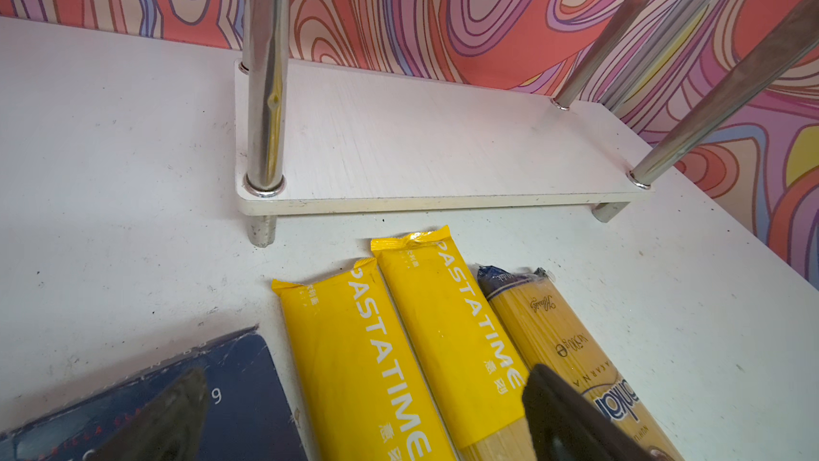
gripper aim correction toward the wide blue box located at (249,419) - left 0.05 m; down 0.07 m
